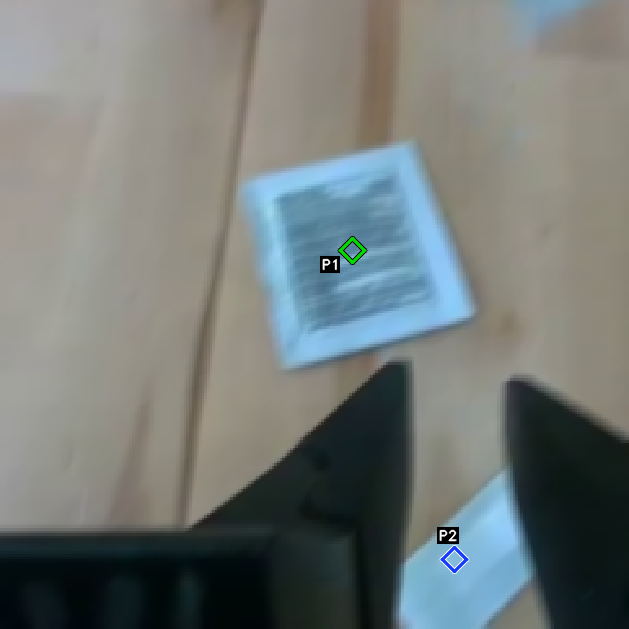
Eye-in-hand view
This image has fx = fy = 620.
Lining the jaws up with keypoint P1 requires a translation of 0.9 inches to the left and 0.4 inches up.
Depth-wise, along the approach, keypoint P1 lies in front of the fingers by 2.6 inches.
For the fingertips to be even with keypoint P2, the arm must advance 0.7 inches.
